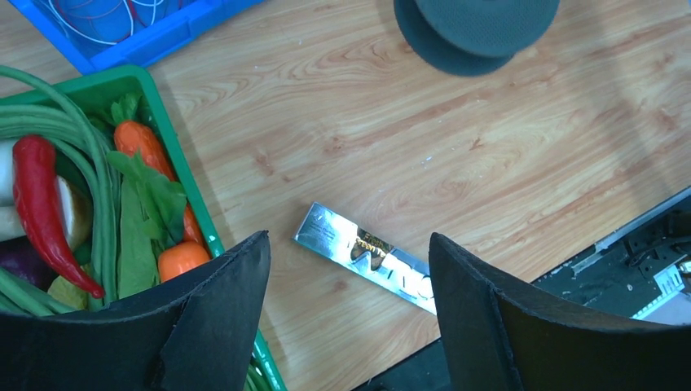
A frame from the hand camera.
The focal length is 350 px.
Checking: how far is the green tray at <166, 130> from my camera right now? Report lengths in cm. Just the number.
33.3
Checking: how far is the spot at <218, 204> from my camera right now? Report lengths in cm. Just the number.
39.6
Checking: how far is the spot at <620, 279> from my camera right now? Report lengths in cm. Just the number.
50.8
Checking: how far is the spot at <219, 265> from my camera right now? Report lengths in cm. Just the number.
10.3
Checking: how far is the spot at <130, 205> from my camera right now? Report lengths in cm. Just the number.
33.6
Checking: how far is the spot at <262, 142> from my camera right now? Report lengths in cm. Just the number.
41.4
